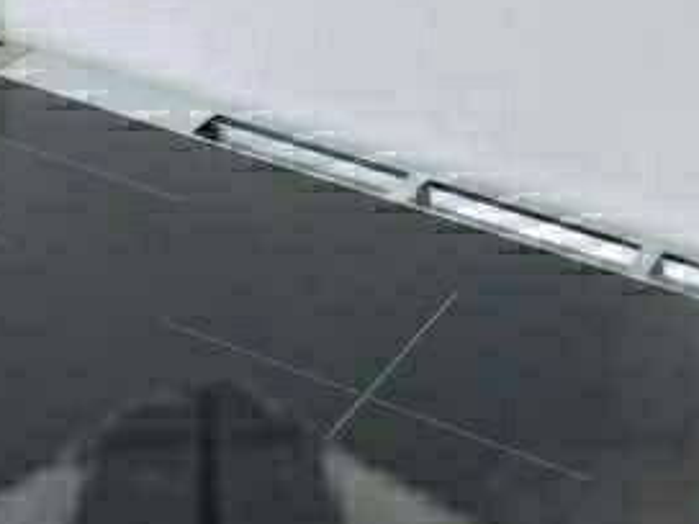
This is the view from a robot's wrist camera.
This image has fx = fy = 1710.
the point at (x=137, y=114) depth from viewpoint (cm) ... 106.9
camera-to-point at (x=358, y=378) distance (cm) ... 84.4
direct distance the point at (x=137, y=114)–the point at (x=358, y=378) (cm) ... 30.3
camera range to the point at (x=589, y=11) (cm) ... 95.3
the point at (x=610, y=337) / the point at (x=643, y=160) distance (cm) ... 12.8
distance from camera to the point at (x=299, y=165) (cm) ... 103.1
